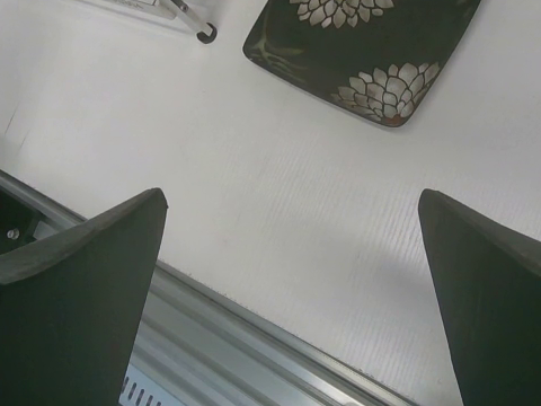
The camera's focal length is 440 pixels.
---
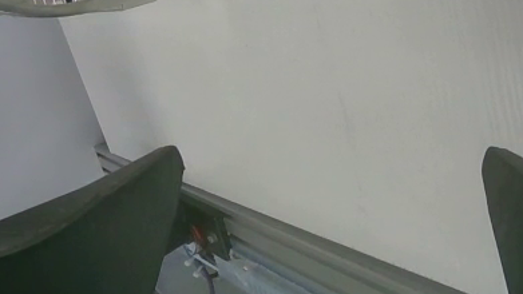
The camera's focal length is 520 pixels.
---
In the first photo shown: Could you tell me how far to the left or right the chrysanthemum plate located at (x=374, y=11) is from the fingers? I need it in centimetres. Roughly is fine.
8 right
